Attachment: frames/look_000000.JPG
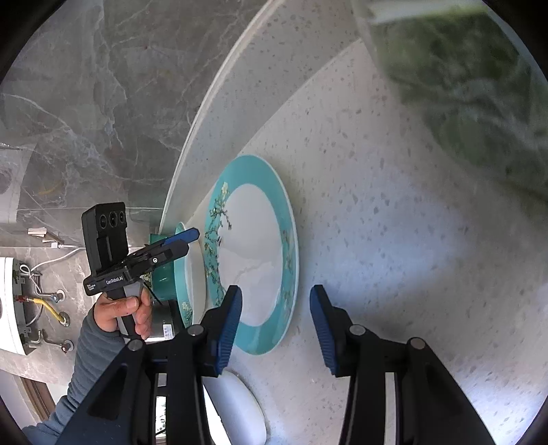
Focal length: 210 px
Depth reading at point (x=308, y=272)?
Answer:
14.3 cm
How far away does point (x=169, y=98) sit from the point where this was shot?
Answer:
20.7 cm
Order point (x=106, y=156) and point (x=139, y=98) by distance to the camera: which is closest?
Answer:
point (x=139, y=98)
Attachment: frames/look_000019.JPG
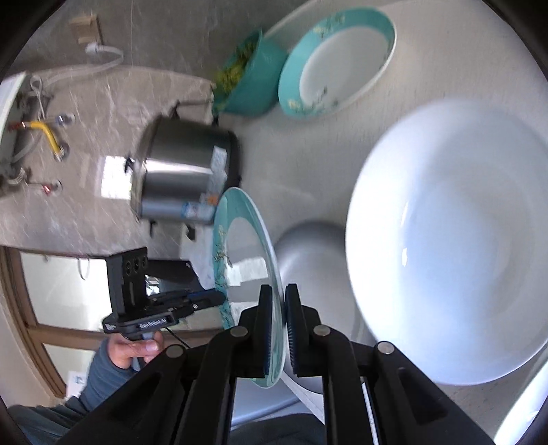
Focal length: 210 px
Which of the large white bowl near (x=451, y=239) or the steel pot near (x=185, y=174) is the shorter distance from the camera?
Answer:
the large white bowl
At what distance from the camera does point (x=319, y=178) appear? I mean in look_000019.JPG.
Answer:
23.8 cm
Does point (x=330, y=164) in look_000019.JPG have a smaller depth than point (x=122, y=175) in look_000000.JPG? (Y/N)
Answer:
Y
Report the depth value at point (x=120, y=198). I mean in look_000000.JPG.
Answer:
41.4 cm
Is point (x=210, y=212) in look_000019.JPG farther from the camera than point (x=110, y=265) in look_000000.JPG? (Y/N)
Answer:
Y
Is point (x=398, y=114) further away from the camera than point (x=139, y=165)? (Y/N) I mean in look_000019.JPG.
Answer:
N
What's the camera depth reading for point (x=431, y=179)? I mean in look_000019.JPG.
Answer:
12.8 cm
